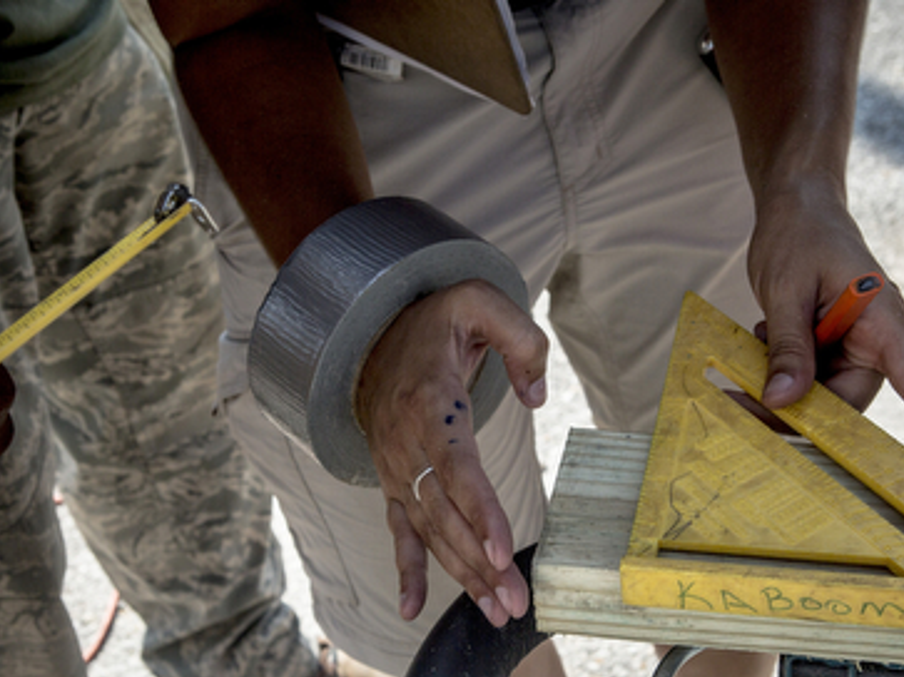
depth to the triangular square tool at (825, 528) - 523 millimeters
